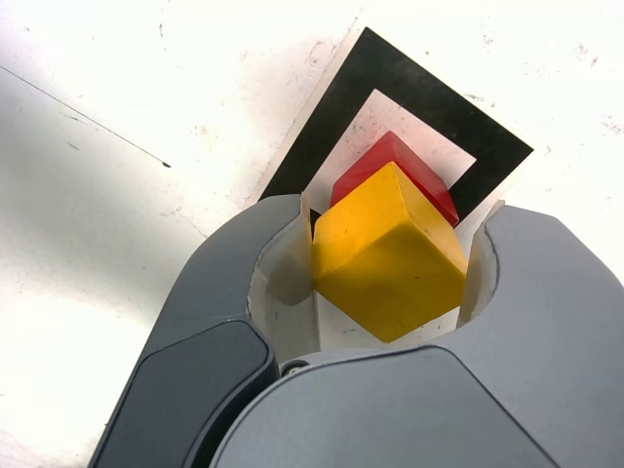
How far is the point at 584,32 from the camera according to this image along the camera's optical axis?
0.152m

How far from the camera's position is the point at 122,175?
21.4cm

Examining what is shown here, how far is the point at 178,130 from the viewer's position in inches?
7.67

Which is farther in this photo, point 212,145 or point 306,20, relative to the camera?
point 212,145

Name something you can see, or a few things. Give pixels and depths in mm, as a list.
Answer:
- red cube [415,170]: 166 mm
- yellow cube [390,253]: 114 mm

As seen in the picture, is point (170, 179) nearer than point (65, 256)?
Yes

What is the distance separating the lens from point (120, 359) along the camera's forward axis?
30.5 centimetres

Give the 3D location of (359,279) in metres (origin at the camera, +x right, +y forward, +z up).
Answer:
(0.016, 0.120, -0.014)

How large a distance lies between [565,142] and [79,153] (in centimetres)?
24.9

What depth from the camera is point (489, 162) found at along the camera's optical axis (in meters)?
0.184

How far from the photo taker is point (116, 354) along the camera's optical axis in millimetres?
303

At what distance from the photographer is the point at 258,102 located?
7.19 inches

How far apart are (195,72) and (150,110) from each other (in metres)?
0.032

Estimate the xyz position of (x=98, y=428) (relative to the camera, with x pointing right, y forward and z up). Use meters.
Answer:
(-0.206, 0.370, -0.191)

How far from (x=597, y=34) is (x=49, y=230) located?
306mm

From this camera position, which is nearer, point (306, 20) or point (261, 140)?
point (306, 20)

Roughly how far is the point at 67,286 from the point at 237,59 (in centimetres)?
20.3

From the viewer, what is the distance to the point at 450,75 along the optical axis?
166 millimetres
